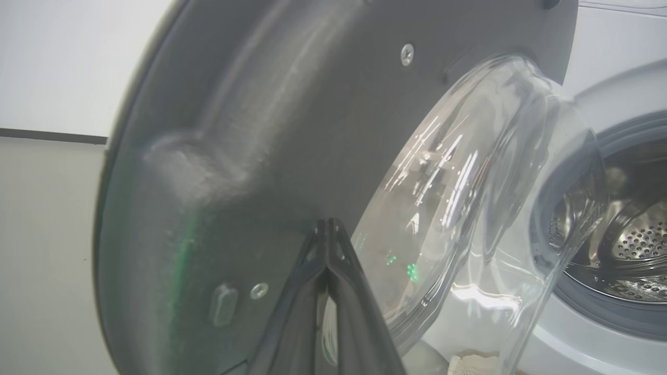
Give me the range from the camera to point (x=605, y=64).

11.1 inches

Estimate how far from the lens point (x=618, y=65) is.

10.8 inches

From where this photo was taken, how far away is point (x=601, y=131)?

11.8 inches

